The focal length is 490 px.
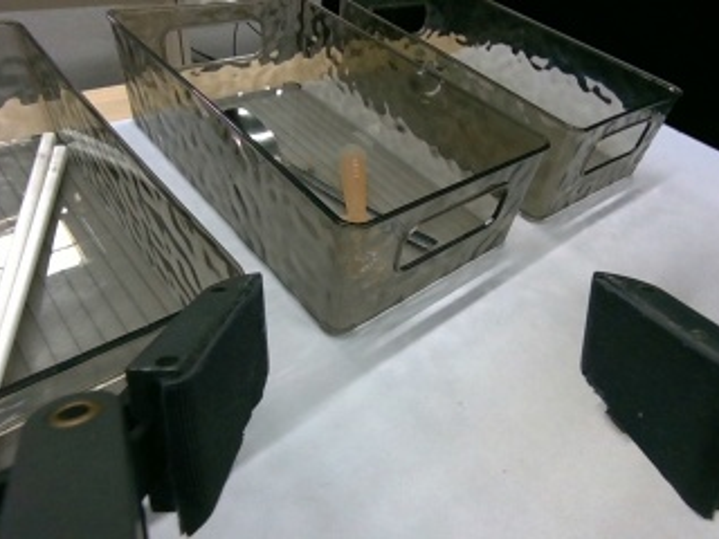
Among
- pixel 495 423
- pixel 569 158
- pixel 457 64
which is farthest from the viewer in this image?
pixel 457 64

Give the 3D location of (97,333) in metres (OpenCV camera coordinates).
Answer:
(-0.124, 0.031, 0.238)

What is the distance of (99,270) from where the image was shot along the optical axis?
0.874 ft

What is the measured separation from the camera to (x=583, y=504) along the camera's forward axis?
0.673 feet

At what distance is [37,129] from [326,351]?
0.257 metres

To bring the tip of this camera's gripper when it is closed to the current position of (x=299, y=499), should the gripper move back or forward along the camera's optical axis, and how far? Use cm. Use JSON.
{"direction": "forward", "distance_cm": 8.3}

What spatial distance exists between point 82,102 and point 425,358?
21.5cm

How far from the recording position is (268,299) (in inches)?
10.58

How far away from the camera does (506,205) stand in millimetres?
288

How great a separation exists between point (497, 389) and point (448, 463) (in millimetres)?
50

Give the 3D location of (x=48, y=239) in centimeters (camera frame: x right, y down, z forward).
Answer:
(-17.2, -1.7, 27.9)

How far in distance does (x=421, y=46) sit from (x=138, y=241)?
0.245 metres

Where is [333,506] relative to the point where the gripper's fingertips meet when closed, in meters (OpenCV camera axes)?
(-0.027, 0.087, 0.082)

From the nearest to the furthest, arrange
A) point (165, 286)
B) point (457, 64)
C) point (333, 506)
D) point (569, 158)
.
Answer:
point (333, 506)
point (165, 286)
point (569, 158)
point (457, 64)

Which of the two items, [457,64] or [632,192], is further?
[632,192]

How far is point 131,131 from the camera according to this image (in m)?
0.370

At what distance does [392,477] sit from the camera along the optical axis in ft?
0.677

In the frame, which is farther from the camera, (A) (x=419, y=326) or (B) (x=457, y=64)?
(B) (x=457, y=64)

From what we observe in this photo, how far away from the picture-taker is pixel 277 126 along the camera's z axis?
39.3cm

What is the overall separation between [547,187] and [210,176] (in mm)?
221

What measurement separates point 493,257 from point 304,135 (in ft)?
0.588

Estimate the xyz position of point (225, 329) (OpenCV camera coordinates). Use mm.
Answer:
(-21, 9, 79)

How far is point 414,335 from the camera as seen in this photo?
10.31 inches

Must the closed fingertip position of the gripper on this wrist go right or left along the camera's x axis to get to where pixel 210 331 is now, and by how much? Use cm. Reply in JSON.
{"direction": "left", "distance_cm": 3.9}

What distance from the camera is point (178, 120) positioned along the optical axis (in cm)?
30.3

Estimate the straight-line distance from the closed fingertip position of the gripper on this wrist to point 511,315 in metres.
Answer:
0.184

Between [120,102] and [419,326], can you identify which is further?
[120,102]
